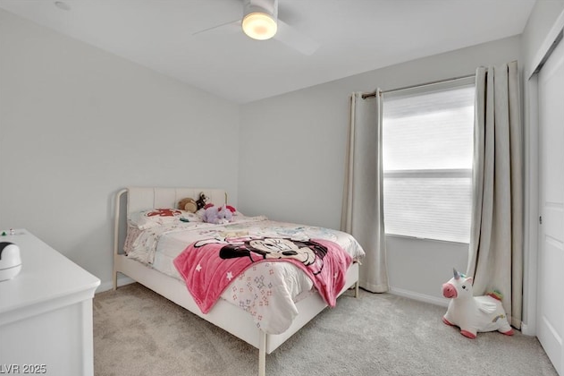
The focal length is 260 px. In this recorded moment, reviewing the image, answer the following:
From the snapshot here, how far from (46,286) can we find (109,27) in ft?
8.08

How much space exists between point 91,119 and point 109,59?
27.1 inches

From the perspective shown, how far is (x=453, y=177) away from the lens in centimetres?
263

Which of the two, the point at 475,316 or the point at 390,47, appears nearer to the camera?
the point at 475,316

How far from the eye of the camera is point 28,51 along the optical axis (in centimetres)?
230

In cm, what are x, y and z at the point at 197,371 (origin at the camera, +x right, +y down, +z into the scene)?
(-52, 113, 161)

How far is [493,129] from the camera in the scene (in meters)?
2.30

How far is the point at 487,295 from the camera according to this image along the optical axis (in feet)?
7.35

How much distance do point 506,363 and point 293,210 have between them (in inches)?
100

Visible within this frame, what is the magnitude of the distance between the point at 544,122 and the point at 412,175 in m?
1.11

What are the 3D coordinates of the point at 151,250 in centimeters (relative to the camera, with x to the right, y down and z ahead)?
(-116, 56, 234)

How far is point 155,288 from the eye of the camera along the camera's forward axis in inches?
94.1

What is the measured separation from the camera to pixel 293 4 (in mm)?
2033

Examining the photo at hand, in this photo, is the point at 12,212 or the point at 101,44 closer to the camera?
the point at 12,212

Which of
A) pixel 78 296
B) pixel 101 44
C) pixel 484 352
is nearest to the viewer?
pixel 78 296

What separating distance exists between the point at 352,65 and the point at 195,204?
2.53 m

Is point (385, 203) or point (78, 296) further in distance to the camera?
point (385, 203)

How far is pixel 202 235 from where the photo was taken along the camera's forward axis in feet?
7.68

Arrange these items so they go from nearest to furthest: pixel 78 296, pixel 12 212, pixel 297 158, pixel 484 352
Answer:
1. pixel 78 296
2. pixel 484 352
3. pixel 12 212
4. pixel 297 158

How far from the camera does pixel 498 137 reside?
2.29 m

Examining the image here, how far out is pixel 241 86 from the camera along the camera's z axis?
366 centimetres

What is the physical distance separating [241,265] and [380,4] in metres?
2.18

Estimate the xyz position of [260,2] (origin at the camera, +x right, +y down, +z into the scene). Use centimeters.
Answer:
(-15, -127, 181)
